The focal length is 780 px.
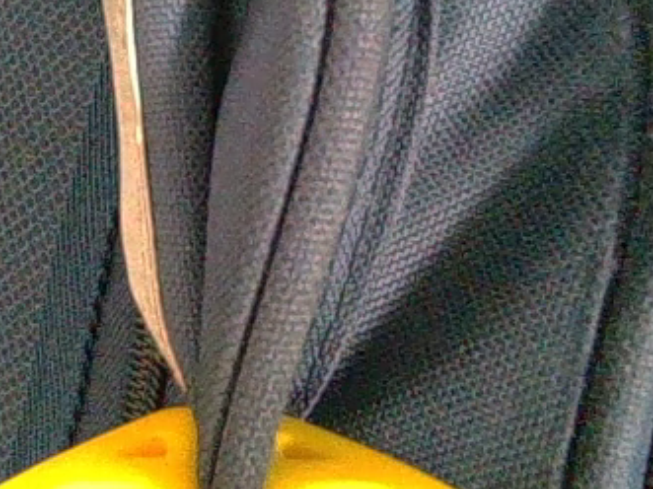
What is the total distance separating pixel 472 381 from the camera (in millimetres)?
95

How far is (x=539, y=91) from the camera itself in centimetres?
9.9

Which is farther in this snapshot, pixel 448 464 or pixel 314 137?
pixel 448 464

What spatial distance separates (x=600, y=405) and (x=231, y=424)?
43mm

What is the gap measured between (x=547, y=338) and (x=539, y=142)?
0.024 meters

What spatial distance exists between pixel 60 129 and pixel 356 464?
61mm

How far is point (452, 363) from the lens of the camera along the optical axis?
0.316ft

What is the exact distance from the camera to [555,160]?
97 mm

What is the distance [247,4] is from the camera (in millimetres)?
85

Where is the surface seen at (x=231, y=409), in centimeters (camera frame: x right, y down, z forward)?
(-0.9, 1.5, 7.5)

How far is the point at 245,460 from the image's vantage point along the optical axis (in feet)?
0.240

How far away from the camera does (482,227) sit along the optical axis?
9.9cm

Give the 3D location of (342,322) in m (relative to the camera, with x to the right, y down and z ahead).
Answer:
(0.002, 0.009, 0.097)

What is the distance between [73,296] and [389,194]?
46 mm

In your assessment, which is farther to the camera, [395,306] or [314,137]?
[395,306]

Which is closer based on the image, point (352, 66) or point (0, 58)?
point (352, 66)

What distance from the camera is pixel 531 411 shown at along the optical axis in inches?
3.65

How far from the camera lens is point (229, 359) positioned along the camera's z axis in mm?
76

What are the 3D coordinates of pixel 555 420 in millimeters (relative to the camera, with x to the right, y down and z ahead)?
(25, 19, 92)

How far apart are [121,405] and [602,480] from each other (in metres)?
0.057
